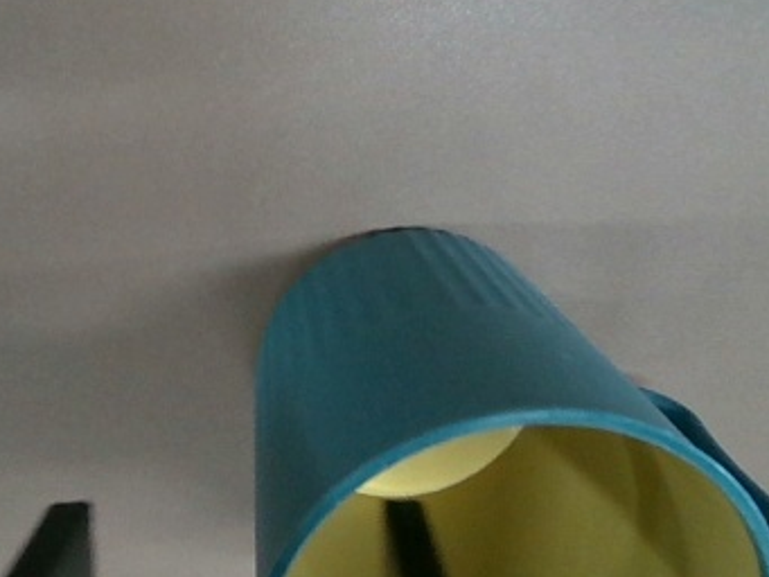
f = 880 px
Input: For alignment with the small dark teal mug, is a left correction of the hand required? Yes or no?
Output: no
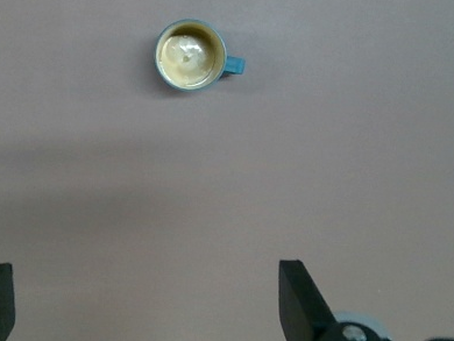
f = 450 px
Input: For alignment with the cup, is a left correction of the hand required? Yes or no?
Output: no
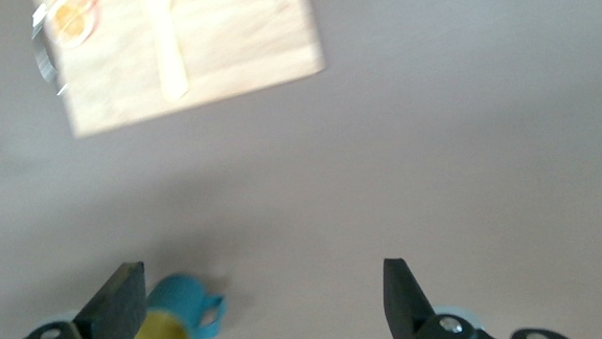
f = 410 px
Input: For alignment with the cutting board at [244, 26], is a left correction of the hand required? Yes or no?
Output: yes
